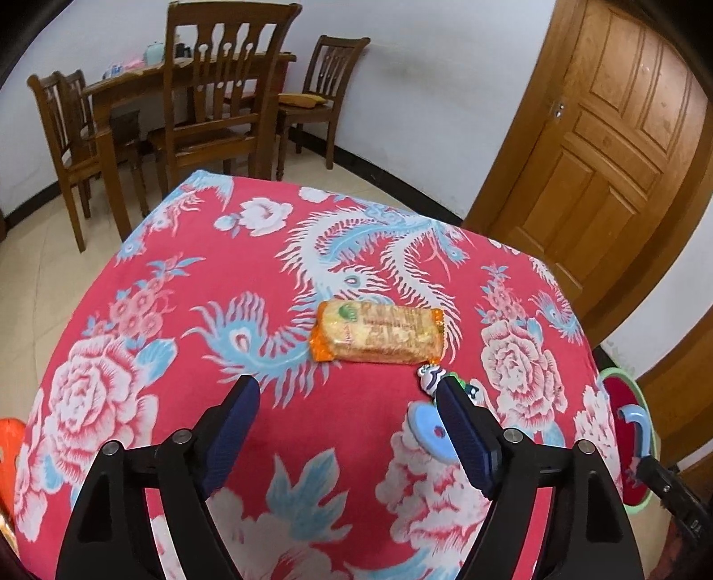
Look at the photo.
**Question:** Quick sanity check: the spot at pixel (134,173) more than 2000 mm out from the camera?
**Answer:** no

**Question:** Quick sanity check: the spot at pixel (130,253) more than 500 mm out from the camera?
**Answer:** no

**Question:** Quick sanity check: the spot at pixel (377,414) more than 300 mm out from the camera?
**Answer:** no

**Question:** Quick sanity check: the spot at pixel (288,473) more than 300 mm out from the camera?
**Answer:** no

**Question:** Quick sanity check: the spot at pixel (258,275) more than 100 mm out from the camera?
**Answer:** yes

